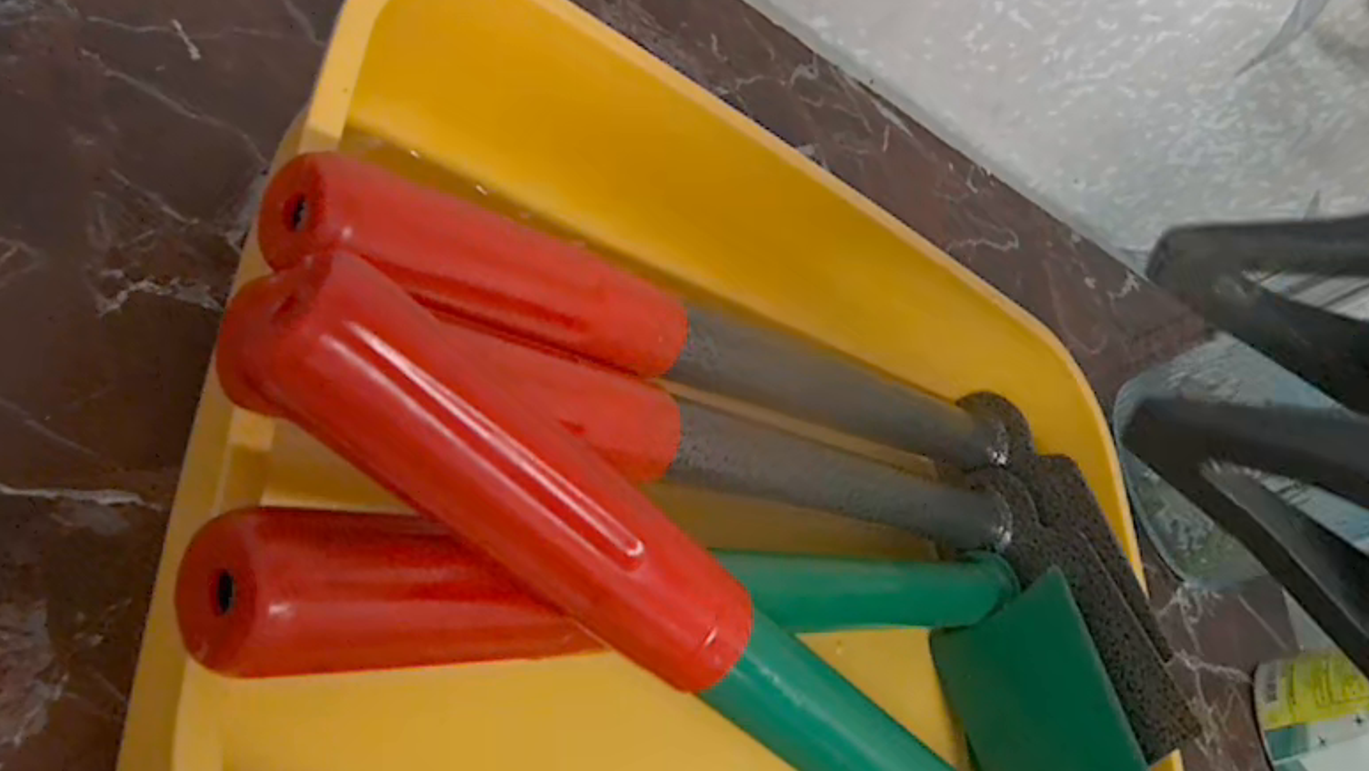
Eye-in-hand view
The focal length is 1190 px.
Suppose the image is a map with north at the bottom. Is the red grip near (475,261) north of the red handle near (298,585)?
no

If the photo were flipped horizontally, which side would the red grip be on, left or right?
right

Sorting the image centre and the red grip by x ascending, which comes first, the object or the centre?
the object

